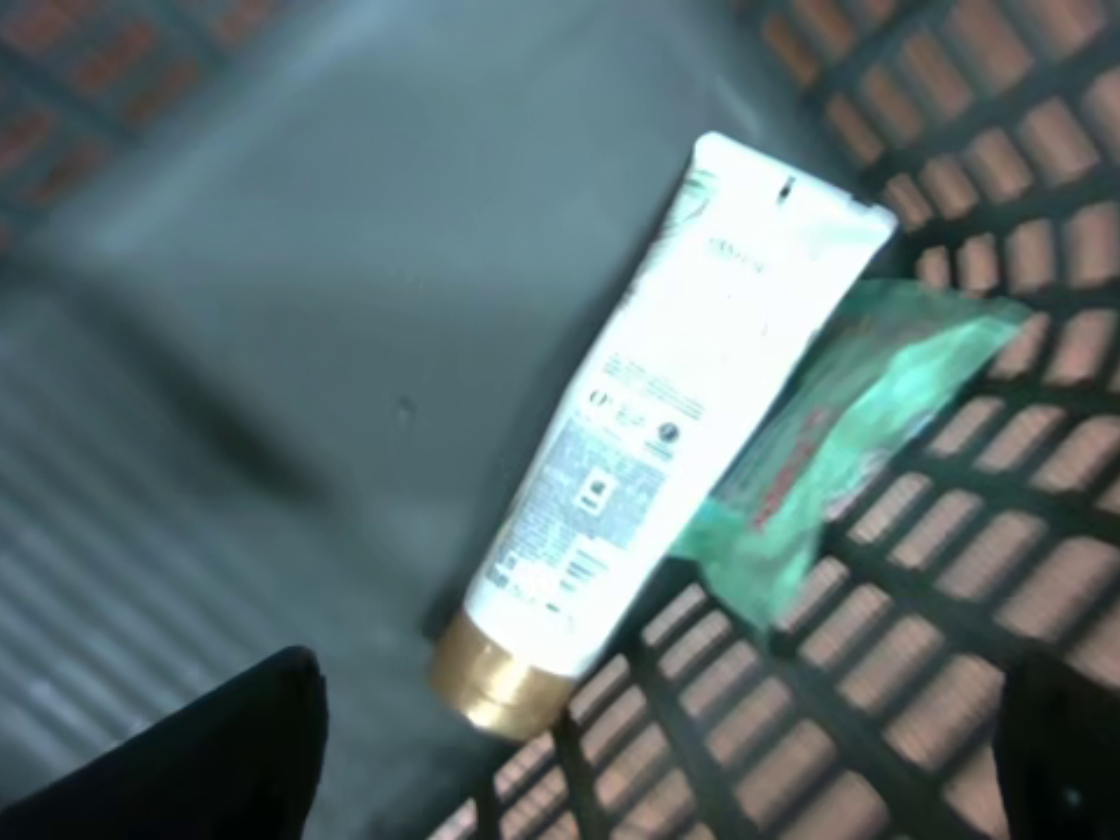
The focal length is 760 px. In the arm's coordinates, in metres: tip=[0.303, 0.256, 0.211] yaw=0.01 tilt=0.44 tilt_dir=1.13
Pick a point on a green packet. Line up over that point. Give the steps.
Green packet: at (908, 339)
Spot straight below the gripper: (551, 493)
Error right in the picture: about 0.111 m
Error up in the picture: about 0.050 m
Picture right, in the arm's axes = (cos(yaw), sin(yaw)) = (cos(0.01), sin(0.01)) = (1.000, 0.010)
Picture up, in the arm's axes = (-sin(yaw), cos(yaw)) = (-0.010, 1.000)
Move = error right * picture right + error up * picture up = 0.111 * (1.000, 0.010) + 0.050 * (-0.010, 1.000) = (0.111, 0.051) m
Goal = tip + move = (0.303, 0.256) + (0.111, 0.051) = (0.414, 0.307) m
Length of the move = sqrt(0.111^2 + 0.051^2) = 0.122 m
Already lined up (within 0.02 m)? 0.122 >= 0.02, so no
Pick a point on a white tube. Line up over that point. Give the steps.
White tube: at (768, 243)
Spot straight below the gripper: (551, 493)
Error right in the picture: about 0.073 m
Error up in the picture: about 0.083 m
Picture right, in the arm's axes = (cos(yaw), sin(yaw)) = (cos(0.01), sin(0.01)) = (1.000, 0.010)
Picture up, in the arm's axes = (-sin(yaw), cos(yaw)) = (-0.010, 1.000)
Move = error right * picture right + error up * picture up = 0.073 * (1.000, 0.010) + 0.083 * (-0.010, 1.000) = (0.072, 0.084) m
Goal = tip + move = (0.303, 0.256) + (0.072, 0.084) = (0.375, 0.340) m
Length of the move = sqrt(0.072^2 + 0.084^2) = 0.111 m
Already lined up (within 0.02 m)? 0.111 >= 0.02, so no
